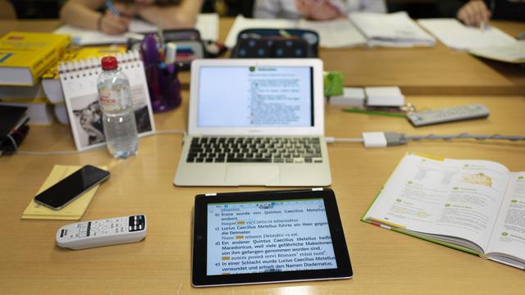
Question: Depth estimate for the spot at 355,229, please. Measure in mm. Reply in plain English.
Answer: In this image, the depth of the spot at 355,229 is roughly 1100 mm.

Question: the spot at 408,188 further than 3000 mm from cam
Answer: No

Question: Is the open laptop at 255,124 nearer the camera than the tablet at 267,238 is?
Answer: No

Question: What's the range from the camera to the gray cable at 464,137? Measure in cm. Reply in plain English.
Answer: The depth of the gray cable at 464,137 is 134.1 cm.

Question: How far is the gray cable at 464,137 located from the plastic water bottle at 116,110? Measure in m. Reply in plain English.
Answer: Measured point to point, the gray cable at 464,137 and the plastic water bottle at 116,110 are 0.730 m apart.

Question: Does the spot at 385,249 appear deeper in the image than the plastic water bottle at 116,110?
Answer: No

